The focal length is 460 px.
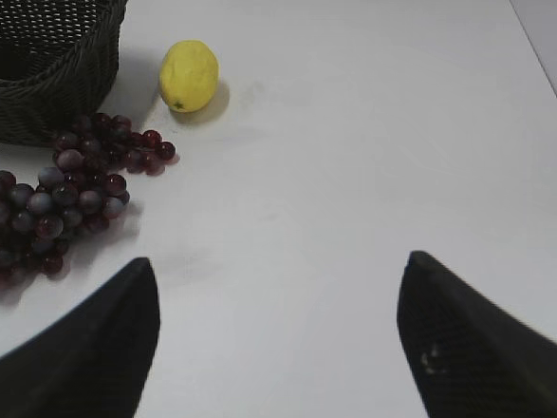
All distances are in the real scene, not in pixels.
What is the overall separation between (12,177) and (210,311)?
0.192 meters

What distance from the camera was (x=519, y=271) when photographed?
37.8 cm

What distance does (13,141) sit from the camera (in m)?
0.466

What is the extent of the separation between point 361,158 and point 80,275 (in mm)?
276

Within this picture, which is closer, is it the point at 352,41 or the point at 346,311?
the point at 346,311

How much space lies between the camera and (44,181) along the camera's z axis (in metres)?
0.372

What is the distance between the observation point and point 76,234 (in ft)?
1.301

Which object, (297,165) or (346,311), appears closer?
(346,311)

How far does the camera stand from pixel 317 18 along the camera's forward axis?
1.994 ft

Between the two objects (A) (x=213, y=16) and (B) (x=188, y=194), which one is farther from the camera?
(A) (x=213, y=16)

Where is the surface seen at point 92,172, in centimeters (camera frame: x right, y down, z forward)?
(-15.9, -3.1, 40.3)

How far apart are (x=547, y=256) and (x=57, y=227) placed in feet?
1.286

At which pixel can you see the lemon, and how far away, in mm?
(190, 75), 466 mm

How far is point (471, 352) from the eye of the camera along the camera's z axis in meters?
0.087

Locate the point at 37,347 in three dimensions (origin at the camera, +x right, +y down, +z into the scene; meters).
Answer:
(-0.040, 0.023, 0.079)

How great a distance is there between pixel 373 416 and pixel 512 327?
0.866 feet

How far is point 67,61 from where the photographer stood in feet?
1.312

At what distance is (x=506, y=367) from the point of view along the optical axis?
75 millimetres
